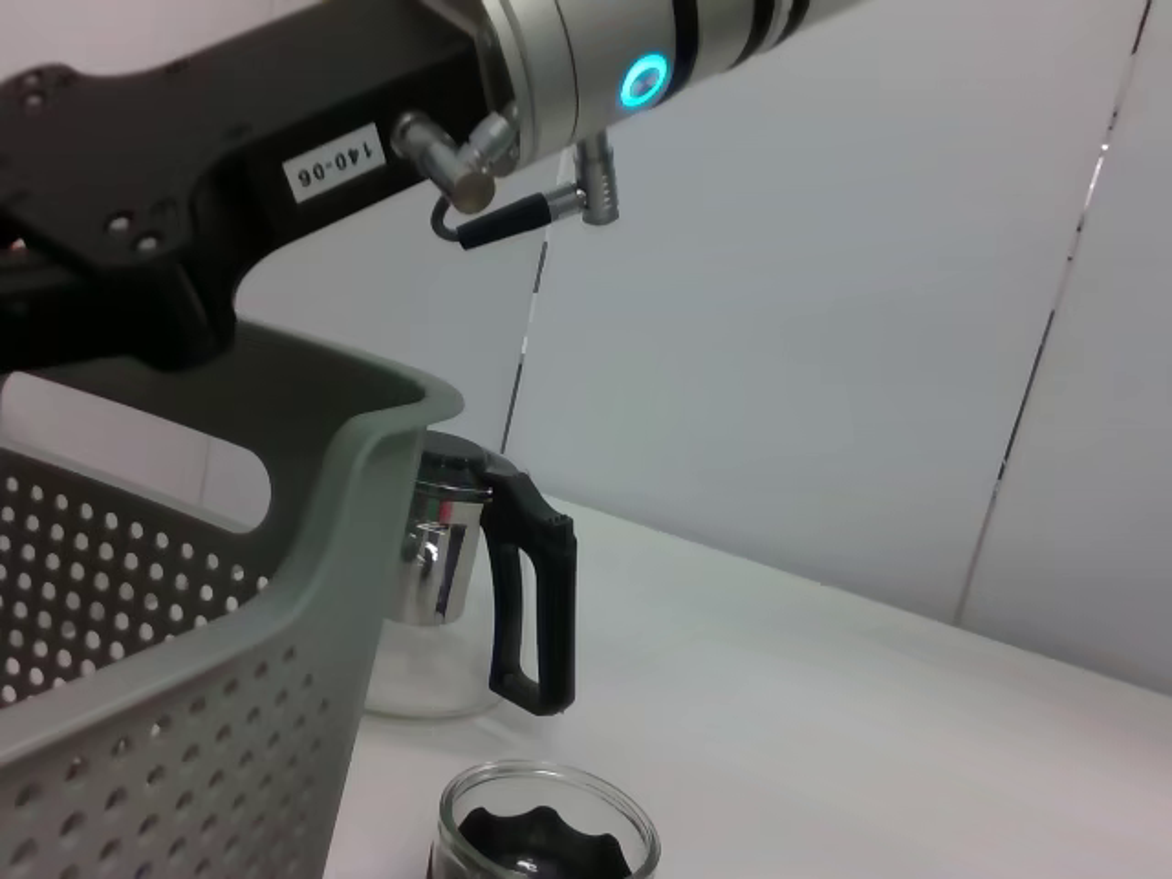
1. i need the depth for the black handle at (519, 522)
about 48.9 centimetres
2. Could you tell me how long the black handle at (519, 522) is in the real world?
about 10.5 centimetres
